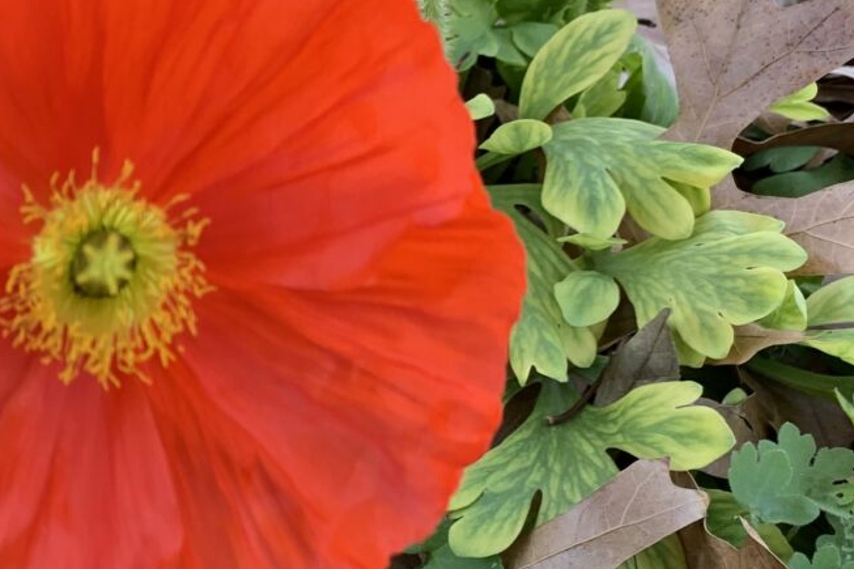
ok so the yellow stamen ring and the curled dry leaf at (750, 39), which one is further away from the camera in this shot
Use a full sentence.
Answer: Of the yellow stamen ring and the curled dry leaf at (750, 39), the more remote from the camera is the curled dry leaf.
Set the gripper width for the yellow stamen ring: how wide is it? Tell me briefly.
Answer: The yellow stamen ring measures 2.3 cm across.
